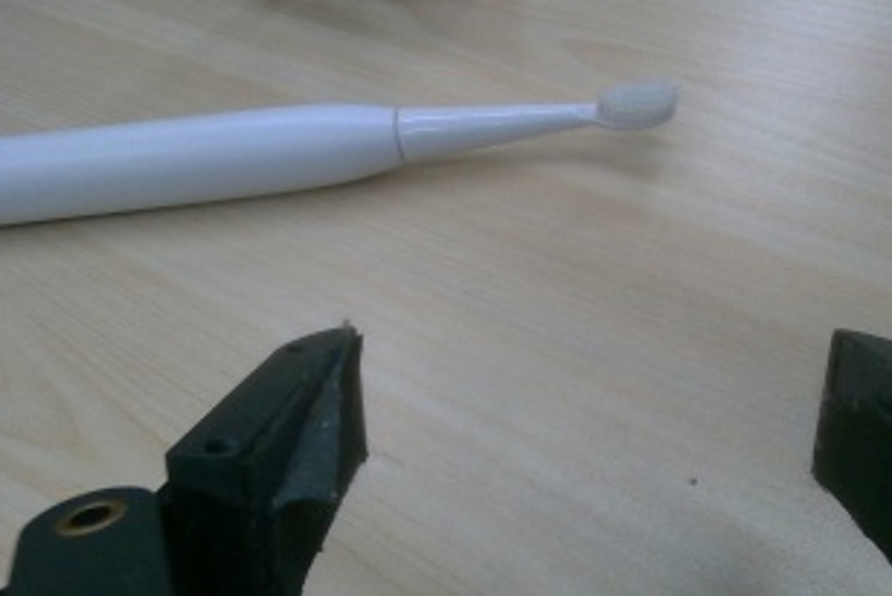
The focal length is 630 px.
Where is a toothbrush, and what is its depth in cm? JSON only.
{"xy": [33, 178], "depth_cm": 18.2}
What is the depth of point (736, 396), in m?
0.15
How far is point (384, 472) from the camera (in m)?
0.14
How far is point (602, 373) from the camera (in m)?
0.15
